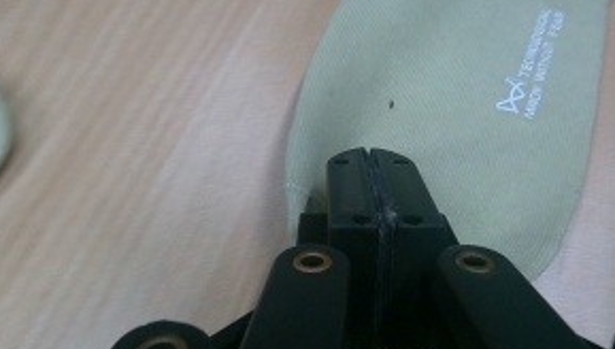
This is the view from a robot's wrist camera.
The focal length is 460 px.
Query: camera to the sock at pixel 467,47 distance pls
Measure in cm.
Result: 13.6 centimetres
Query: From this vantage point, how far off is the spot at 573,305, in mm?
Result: 101 millimetres
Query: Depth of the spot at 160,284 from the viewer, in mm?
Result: 109 millimetres
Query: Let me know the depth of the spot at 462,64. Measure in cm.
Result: 13.3 centimetres
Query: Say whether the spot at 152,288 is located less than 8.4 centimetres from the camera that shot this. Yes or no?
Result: No
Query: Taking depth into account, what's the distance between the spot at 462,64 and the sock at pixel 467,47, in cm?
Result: 0.7 centimetres
